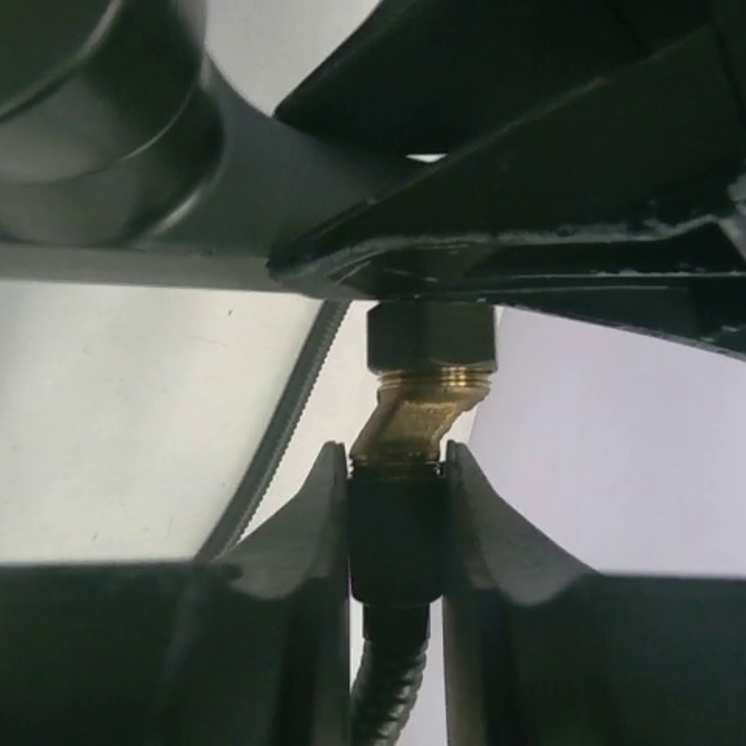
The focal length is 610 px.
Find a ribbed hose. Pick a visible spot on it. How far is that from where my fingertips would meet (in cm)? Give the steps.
Where the fingertips would meet: at (401, 453), depth ≈ 14.9 cm
Ribbed hose: at (397, 633), depth ≈ 11.3 cm
Forward = object depth - fingertip depth = 11.3 - 14.9 = -3.6 cm
Right of the fingertips ≈ -0.1 cm
Down from the fingertips ≈ 2.9 cm
Distance = sqrt(forward^2 + right^2 + down^2) = sqrt((-3.6)^2 + (-0.1)^2 + 2.9^2) = 4.6 cm
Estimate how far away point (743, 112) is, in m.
0.069
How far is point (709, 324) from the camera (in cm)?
12.1
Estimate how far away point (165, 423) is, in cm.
27.1
